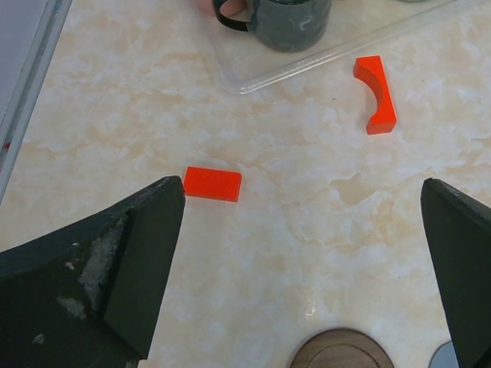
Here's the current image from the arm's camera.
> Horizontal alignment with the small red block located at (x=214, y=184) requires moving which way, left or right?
left
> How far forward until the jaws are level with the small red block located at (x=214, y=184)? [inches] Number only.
5.2
